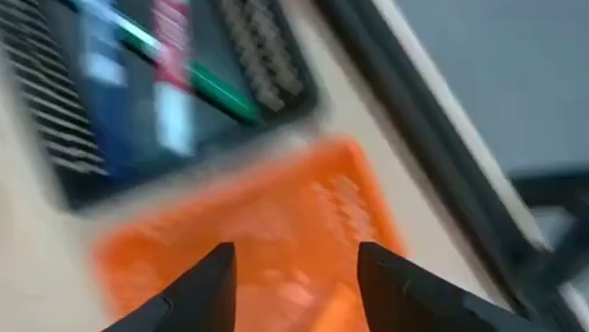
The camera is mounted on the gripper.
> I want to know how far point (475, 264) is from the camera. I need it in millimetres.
241 millimetres.
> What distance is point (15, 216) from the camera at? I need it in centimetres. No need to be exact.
18 centimetres.
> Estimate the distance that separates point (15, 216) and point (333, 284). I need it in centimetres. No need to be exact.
16 centimetres.
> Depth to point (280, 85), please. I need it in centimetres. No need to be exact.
19 centimetres.
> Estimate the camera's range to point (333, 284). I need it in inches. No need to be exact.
8 inches.
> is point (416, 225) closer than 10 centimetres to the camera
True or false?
False.
